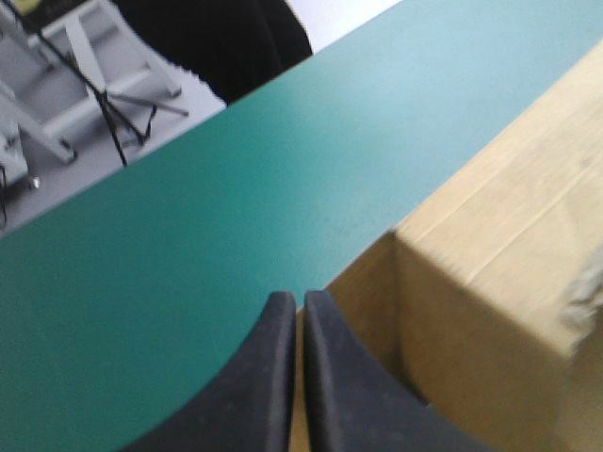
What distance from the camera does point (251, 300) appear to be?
0.436 metres

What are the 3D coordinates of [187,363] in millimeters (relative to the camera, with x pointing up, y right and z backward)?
(-146, -100, -423)

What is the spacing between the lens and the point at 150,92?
2365 millimetres

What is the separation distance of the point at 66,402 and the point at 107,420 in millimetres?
56

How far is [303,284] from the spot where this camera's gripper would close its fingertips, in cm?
30.9

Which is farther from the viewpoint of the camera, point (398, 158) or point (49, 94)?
point (49, 94)

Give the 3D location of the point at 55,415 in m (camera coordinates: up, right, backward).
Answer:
(-0.200, -0.227, -0.441)

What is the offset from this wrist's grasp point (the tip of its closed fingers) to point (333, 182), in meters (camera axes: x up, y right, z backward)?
(0.053, 0.035, -0.360)

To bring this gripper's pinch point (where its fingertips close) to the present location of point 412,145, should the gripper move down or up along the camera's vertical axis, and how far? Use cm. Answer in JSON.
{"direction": "up", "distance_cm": 8.9}

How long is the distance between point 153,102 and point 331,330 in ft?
7.719

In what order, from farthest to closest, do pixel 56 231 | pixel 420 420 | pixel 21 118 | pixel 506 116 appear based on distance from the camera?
pixel 21 118
pixel 56 231
pixel 506 116
pixel 420 420

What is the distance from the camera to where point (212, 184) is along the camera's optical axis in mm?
541

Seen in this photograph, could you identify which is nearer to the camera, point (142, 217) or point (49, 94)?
point (142, 217)

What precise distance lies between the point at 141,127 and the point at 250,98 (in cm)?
172.3

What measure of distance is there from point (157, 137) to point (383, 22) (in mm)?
1703

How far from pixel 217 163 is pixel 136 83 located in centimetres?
195.0

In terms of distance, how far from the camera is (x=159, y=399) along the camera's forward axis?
1.355 ft

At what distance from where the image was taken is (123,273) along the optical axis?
1.676 ft

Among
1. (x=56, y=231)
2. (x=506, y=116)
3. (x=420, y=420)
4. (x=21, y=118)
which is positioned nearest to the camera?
(x=420, y=420)

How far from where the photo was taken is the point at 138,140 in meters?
2.121

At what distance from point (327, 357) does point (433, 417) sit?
2.3 centimetres

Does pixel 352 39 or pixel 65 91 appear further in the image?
pixel 65 91

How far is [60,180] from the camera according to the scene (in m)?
2.217

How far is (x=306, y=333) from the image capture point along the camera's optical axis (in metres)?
0.101

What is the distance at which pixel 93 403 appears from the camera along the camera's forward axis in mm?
434

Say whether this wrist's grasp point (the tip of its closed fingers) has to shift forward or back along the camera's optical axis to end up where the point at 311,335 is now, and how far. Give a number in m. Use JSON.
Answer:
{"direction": "back", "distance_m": 0.025}

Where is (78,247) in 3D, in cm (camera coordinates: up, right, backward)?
(-5.3, -26.1, -55.9)
